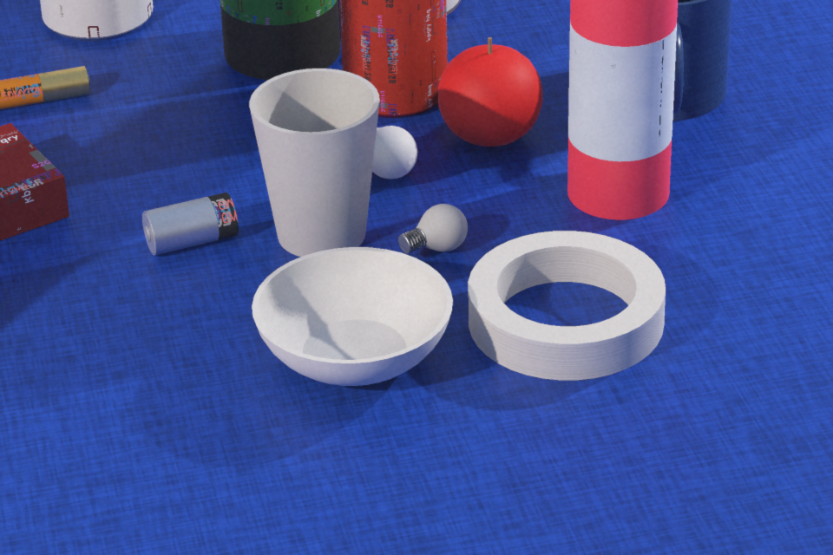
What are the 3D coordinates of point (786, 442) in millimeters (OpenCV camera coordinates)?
(189, 84, 1231)

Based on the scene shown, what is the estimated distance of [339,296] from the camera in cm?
132.4

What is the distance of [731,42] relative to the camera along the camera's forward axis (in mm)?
1571

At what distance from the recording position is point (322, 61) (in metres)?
1.550

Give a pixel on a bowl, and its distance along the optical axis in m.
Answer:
[352,314], 1.322 m

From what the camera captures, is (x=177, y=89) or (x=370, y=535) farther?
(x=177, y=89)

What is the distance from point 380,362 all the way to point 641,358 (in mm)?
148

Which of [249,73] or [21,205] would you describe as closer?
[21,205]

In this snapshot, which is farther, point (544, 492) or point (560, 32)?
point (560, 32)

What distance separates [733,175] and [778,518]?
313 millimetres

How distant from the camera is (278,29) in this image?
4.999ft

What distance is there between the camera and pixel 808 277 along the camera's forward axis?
135.1 cm

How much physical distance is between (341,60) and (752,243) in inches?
12.86

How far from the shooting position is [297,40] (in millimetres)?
1531

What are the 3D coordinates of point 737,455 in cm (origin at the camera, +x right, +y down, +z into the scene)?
(16.3, 9.0, 122.3)

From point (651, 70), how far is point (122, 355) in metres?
0.333

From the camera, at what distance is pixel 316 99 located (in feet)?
4.533

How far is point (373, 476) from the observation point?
1.216 meters
